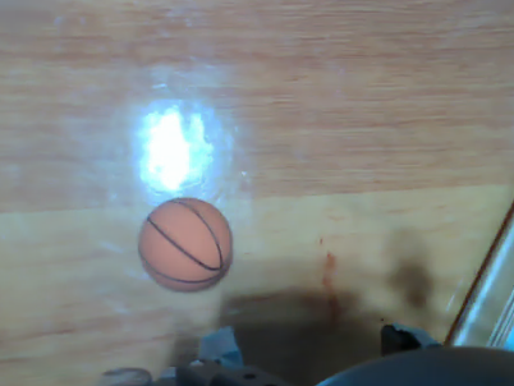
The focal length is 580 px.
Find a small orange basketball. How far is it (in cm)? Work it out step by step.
Position in the image: (187, 239)
Opposite edges: (140, 244), (232, 244)
Size in pixels = 232 - 140 = 92 px
Actual size: about 6.4 cm
Depth = focal length * actual size / size in pixels = 580 * 6.4 / 92 = 40.3 cm
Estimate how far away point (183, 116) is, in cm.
40.3
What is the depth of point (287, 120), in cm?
40.5
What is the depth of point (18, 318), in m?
0.40
